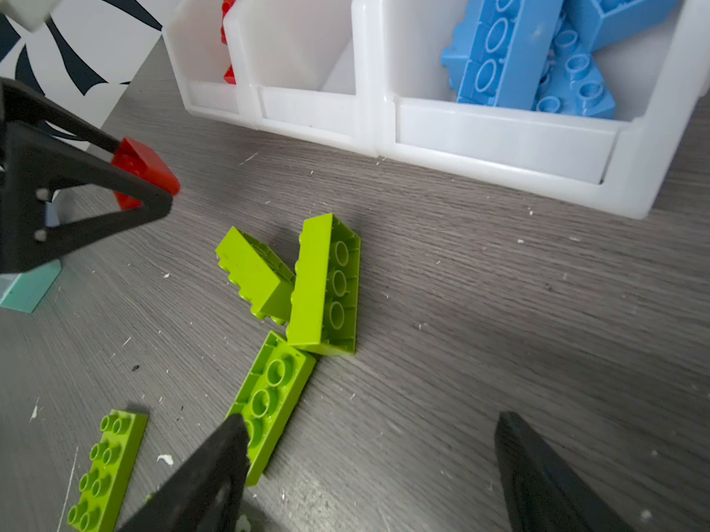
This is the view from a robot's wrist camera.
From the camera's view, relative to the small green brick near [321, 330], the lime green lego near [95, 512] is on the left.
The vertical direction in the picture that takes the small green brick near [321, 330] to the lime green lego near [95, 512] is down.
